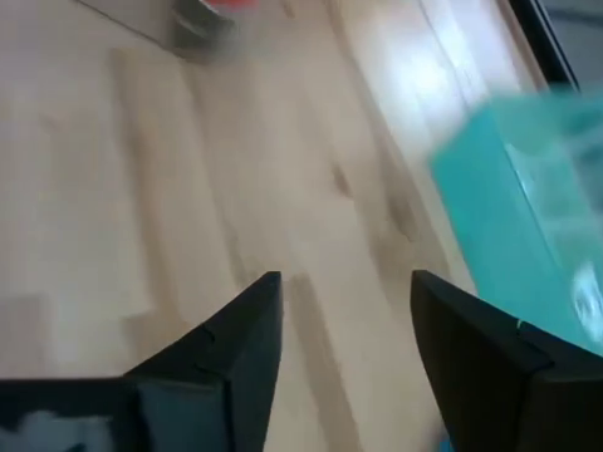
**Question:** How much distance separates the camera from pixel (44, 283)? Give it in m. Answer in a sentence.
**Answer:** It's 0.195 m away.

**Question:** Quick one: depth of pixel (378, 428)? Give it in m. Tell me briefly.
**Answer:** Depth: 0.233 m.

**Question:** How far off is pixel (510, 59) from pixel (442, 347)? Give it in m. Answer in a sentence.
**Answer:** I'd say 0.410 m.

